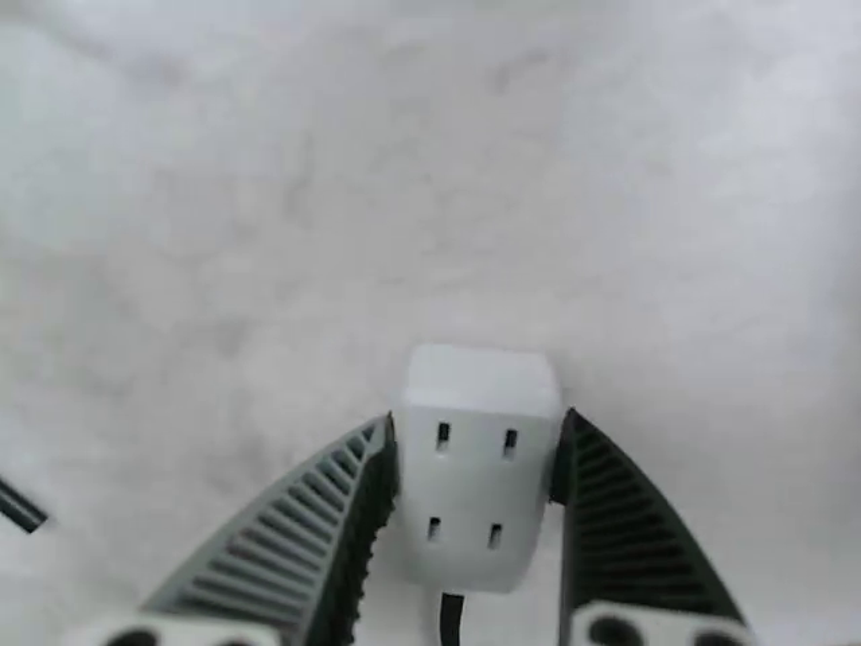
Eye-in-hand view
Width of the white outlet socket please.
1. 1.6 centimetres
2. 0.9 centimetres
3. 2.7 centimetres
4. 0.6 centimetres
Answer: 3. 2.7 centimetres
